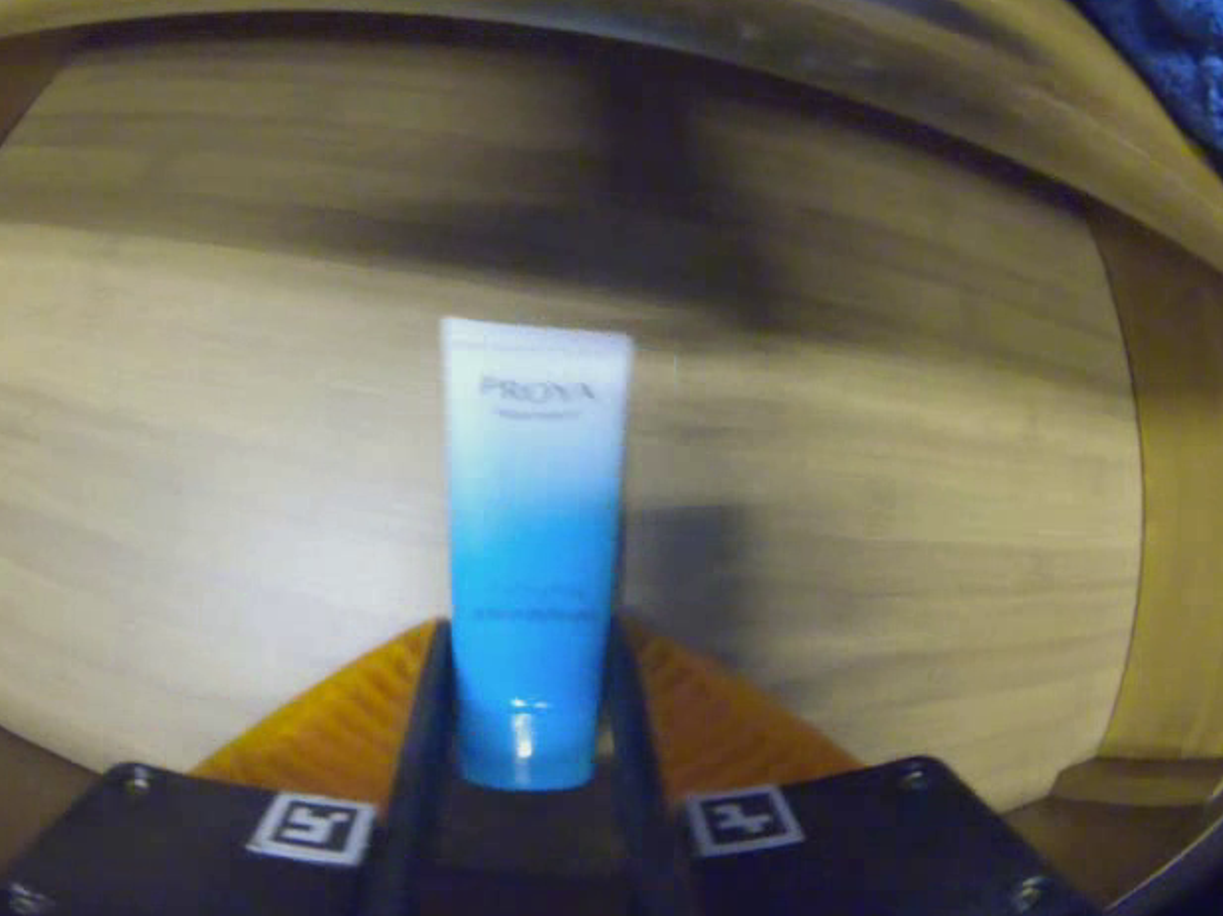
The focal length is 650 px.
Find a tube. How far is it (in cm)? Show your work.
Location: (520, 601)
Endpoints: (451, 552), (615, 563)
Size in the image = √((615 − 451)² + (563 − 552)²) = 164 px
Physical size ≈ 3.1 cm
Distance = focal length × physical size ÷ size in the image = 650 × 3.1 ÷ 164 = 12.3 cm
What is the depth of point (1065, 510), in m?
0.18
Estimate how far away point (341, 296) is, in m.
0.17
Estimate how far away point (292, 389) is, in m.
0.17
